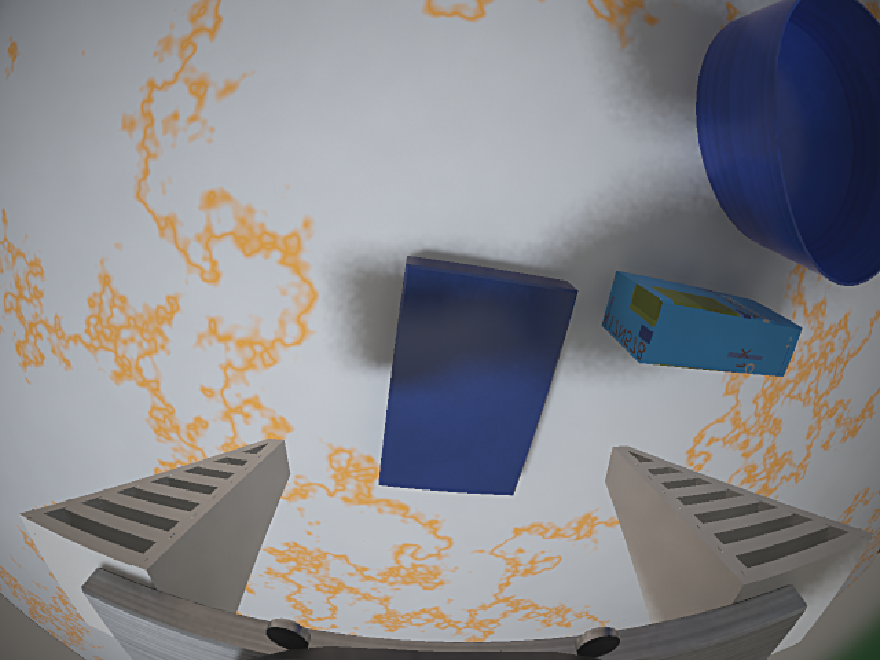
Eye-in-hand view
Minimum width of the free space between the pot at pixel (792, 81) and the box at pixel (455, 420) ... 6.7 cm
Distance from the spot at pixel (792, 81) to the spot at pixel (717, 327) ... 11.0 cm
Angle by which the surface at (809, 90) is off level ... 0°
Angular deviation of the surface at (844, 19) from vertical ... 4°
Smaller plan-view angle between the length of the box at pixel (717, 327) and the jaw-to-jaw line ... 8°
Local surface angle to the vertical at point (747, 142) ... 4°
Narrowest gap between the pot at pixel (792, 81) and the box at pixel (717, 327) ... 2.1 cm
